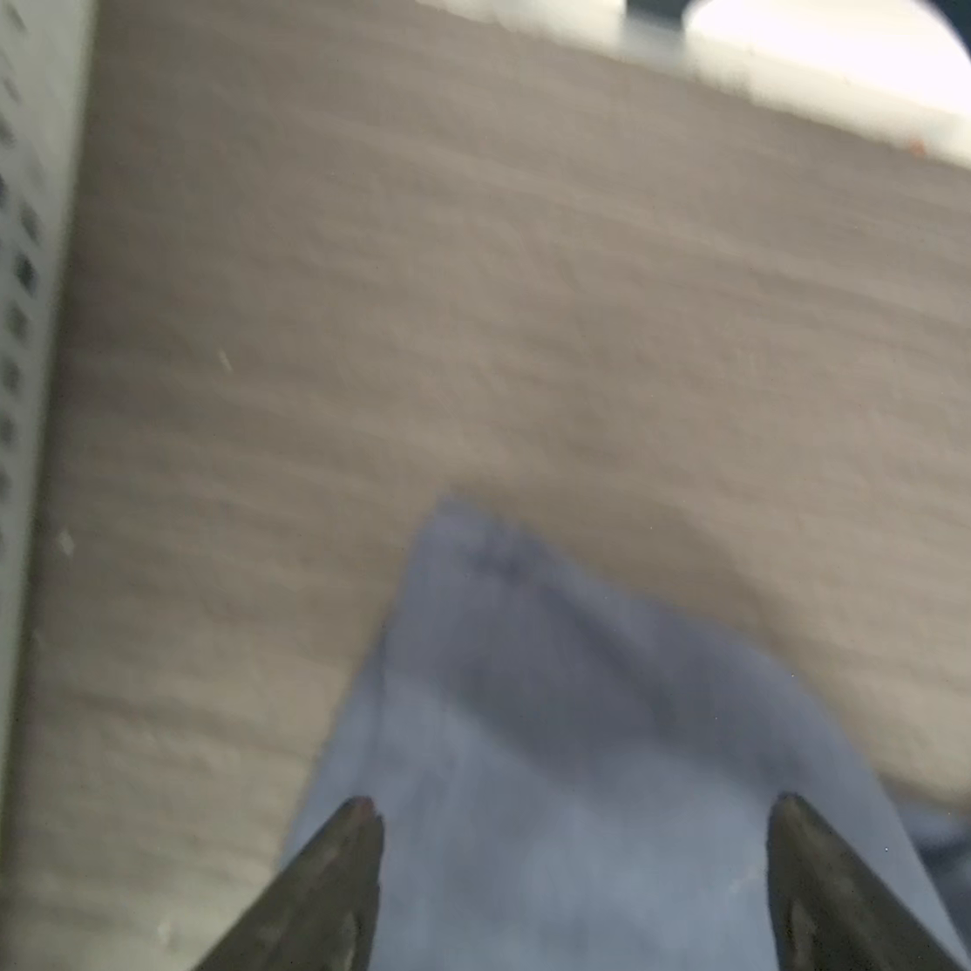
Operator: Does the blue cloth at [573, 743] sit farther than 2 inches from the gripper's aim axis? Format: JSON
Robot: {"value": false}
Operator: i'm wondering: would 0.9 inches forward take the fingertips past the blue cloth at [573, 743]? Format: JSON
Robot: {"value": false}
